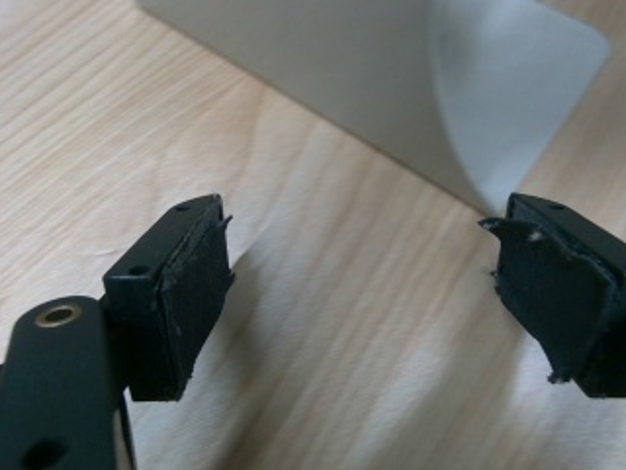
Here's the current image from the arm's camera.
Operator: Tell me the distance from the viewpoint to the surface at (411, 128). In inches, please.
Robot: 4.5 inches
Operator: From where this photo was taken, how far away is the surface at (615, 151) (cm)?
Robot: 11.7 centimeters
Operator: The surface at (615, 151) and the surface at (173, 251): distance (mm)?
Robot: 122 millimeters
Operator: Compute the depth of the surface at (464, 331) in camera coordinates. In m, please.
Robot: 0.098 meters
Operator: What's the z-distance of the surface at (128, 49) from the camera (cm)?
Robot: 14.2 centimeters
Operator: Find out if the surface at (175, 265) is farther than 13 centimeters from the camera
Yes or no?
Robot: No
